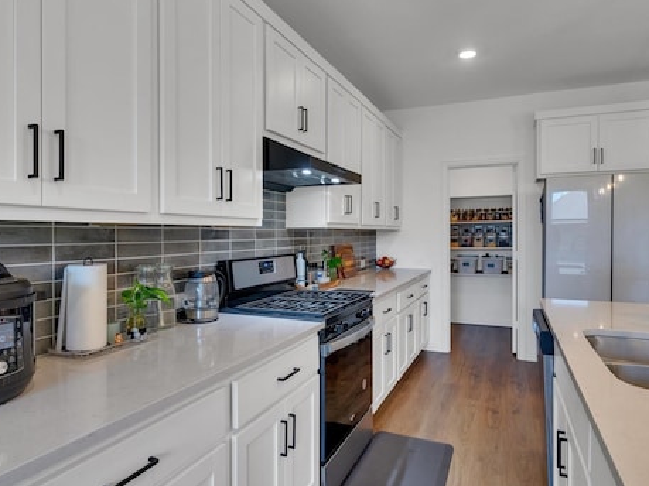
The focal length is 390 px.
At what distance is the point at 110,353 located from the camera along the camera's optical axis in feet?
4.32

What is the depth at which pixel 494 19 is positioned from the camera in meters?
2.41

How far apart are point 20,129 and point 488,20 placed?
256 centimetres

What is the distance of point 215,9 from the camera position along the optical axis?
157 cm

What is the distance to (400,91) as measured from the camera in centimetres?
374

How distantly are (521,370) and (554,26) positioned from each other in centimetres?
286

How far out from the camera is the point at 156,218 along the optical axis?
1373 mm

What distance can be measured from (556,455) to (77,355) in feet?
5.97

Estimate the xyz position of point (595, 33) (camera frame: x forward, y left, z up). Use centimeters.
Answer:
(256, -183, 142)

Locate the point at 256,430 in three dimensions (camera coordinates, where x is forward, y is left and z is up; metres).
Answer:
(1.35, 0.23, -0.63)

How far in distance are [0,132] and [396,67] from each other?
9.43 feet

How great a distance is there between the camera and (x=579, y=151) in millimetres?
3254

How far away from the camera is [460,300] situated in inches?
216

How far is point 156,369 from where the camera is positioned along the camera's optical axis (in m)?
1.16

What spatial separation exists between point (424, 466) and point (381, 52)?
2.78m

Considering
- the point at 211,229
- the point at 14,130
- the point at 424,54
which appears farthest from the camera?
the point at 424,54

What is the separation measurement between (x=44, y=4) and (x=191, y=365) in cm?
103

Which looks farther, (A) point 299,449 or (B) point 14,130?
(A) point 299,449

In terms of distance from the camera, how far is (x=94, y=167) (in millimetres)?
1147

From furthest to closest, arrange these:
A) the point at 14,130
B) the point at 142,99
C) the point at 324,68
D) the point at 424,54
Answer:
the point at 424,54
the point at 324,68
the point at 142,99
the point at 14,130

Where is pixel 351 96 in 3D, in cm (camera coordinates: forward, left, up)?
(292, -21, 109)

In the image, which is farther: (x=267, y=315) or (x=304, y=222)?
(x=304, y=222)

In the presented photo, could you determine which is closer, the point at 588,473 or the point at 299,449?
the point at 588,473
